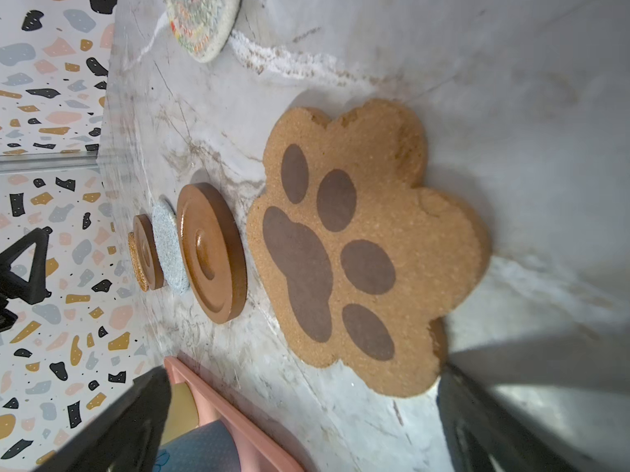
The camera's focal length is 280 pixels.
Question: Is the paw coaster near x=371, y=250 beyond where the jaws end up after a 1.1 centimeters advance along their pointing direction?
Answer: Yes.

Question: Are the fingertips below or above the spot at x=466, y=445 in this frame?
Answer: Above.

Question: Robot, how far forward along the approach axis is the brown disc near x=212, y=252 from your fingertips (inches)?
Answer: 4.8 inches.

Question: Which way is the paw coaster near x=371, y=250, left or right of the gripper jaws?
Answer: Right.

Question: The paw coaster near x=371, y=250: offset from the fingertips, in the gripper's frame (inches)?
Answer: Right 1.0 inches, up 1.3 inches, forward 1.0 inches.

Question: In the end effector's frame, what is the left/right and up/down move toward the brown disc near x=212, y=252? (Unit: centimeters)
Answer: Left 6.9 centimeters, down 2.8 centimeters.

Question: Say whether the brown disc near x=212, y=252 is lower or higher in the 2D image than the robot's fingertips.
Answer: Higher.

